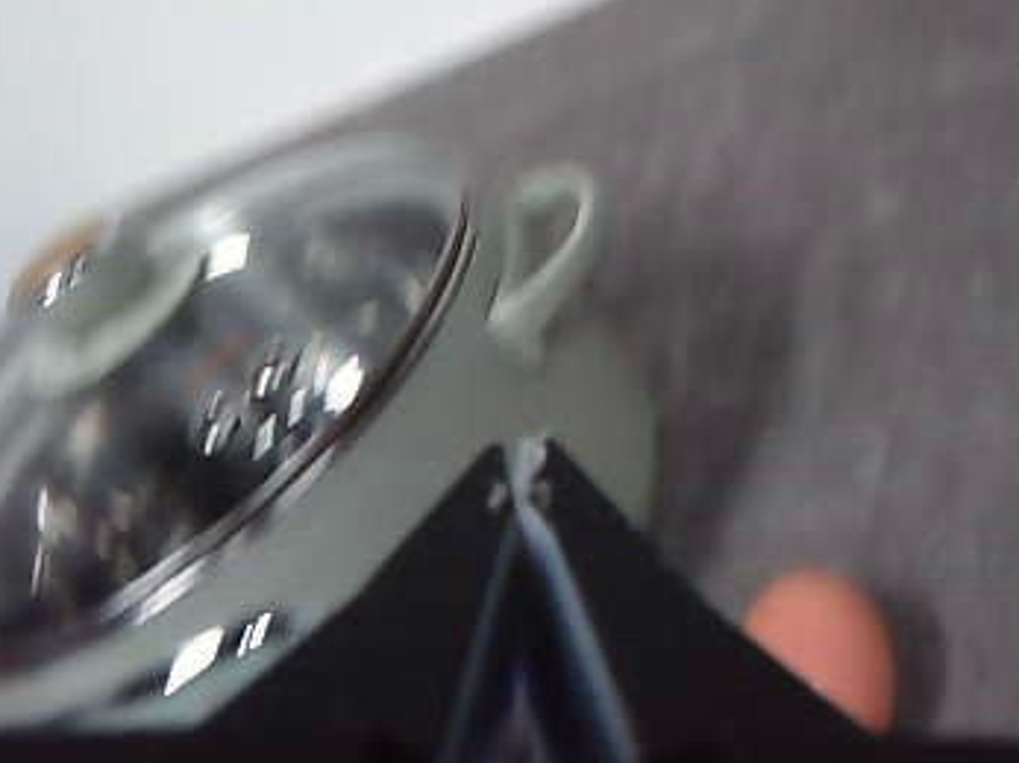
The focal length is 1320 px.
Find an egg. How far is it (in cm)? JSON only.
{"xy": [832, 647], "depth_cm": 34.4}
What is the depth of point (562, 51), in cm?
82.4
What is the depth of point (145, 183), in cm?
108.4
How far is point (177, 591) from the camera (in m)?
0.344
